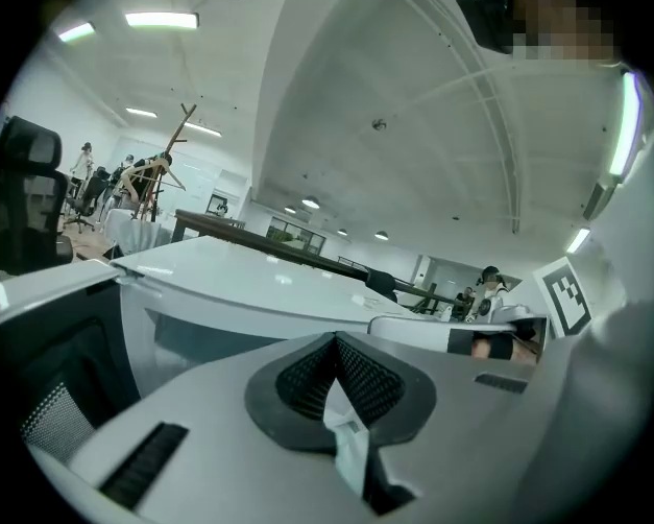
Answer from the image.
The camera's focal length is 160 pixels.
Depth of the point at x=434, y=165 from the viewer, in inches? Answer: Approx. 90.2 inches.
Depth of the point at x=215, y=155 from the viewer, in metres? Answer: Approx. 3.319 metres.
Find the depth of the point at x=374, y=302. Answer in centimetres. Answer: Approx. 28.1 centimetres.
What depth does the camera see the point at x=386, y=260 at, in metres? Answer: Approx. 5.994 metres.
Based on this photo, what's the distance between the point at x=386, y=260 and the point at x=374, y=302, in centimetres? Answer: Approx. 614.5 centimetres.
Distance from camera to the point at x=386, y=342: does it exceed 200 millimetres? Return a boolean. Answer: False
